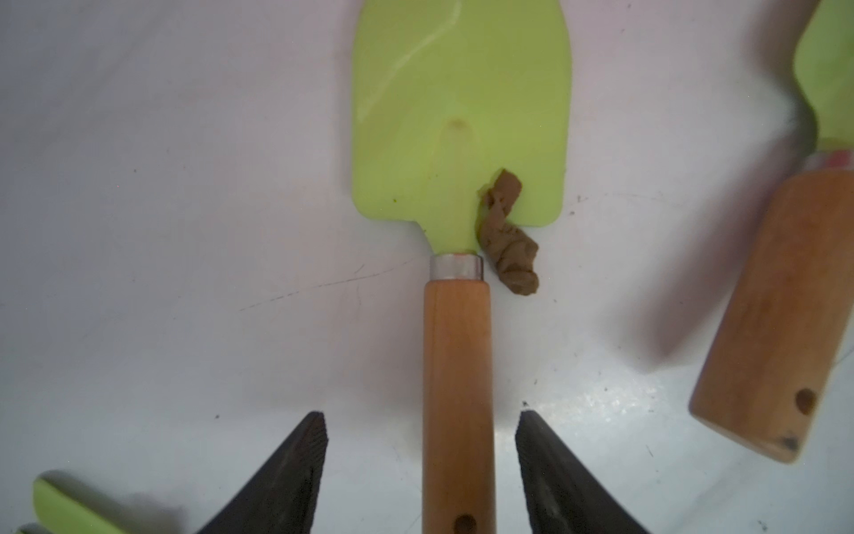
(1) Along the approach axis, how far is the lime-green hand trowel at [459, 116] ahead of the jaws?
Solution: 4.1 centimetres
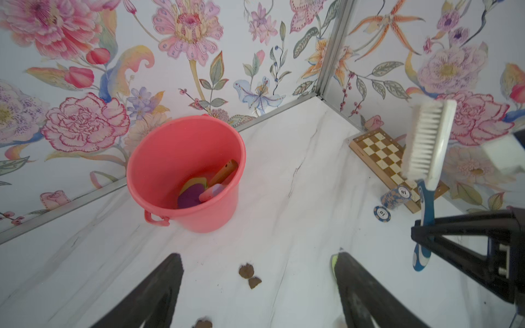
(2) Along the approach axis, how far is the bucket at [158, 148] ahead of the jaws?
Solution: 30.1 centimetres
